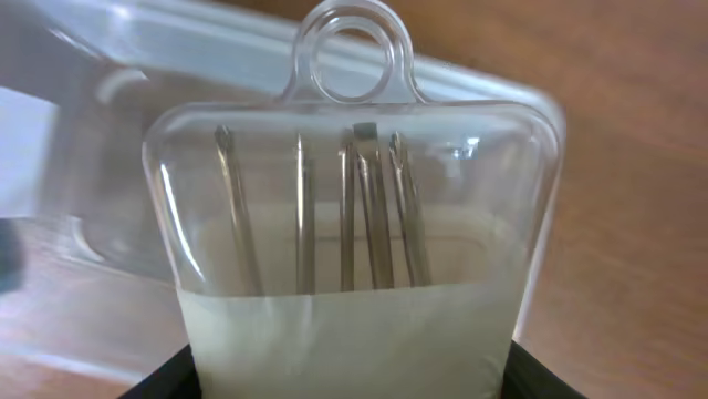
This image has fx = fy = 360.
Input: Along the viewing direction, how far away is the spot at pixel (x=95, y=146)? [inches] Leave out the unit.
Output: 10.7
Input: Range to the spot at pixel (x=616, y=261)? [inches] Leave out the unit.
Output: 10.9
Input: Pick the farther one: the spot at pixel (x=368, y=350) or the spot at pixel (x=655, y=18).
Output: spot at pixel (x=655, y=18)
